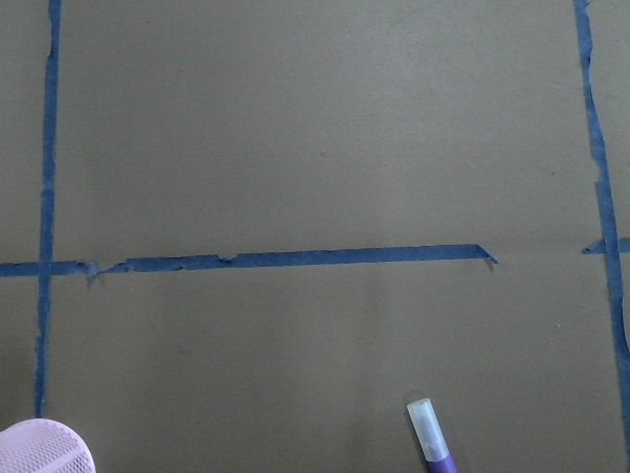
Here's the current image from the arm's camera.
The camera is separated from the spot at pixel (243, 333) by 33.5 cm.
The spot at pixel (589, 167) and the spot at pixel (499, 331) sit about 13.2 cm from each other.
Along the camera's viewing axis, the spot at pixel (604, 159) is 34.2 cm out.
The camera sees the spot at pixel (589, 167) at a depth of 34.2 cm.
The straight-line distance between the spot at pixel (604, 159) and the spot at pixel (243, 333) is 28.1 cm.
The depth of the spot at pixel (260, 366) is 33.1 cm.
